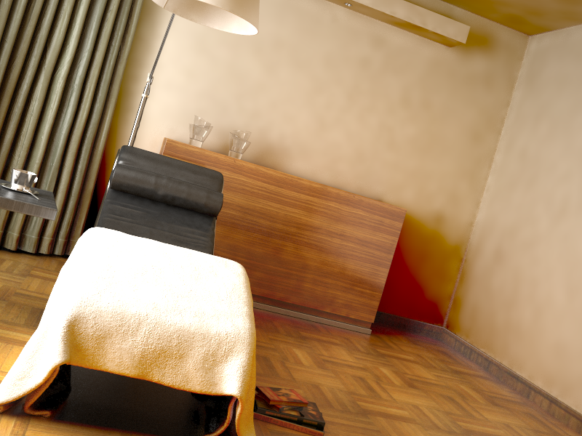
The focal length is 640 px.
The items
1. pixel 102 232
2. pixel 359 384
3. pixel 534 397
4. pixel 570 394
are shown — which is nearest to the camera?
pixel 102 232

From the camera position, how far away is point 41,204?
95.8 inches

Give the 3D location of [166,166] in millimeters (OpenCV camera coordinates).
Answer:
(-655, -276, 3402)

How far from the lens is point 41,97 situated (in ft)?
12.0

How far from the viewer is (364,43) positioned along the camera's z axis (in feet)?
15.1

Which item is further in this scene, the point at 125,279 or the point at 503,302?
the point at 503,302

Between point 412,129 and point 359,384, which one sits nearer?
point 359,384

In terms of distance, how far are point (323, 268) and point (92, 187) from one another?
1.57 meters

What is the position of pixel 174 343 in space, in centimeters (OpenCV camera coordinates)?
(-35, 38, 198)

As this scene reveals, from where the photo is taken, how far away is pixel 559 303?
3893mm

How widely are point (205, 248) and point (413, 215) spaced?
218cm

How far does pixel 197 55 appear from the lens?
435 centimetres

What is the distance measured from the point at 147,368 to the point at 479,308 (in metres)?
3.27

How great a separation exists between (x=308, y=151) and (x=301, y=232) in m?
0.70

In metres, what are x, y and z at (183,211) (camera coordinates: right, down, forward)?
(-0.55, -0.03, 3.33)

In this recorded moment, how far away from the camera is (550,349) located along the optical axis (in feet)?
12.7

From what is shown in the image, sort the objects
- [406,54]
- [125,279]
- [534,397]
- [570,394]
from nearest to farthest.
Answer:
[125,279] < [570,394] < [534,397] < [406,54]

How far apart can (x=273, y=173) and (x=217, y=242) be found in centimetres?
56

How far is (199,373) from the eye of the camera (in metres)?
1.98

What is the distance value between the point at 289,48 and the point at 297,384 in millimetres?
2489

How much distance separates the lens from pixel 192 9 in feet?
8.95

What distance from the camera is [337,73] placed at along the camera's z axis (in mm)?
4593

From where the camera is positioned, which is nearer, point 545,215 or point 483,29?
point 545,215
